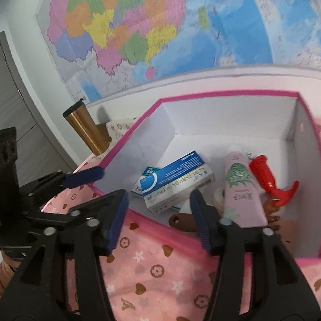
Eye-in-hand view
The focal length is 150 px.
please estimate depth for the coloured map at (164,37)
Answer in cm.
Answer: 23.5 cm
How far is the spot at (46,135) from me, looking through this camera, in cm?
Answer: 108.9 cm
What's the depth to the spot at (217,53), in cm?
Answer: 21.4 cm
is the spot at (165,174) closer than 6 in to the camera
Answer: no
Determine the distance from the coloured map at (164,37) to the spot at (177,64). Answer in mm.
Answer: 69 mm
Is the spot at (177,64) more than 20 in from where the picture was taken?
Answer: no
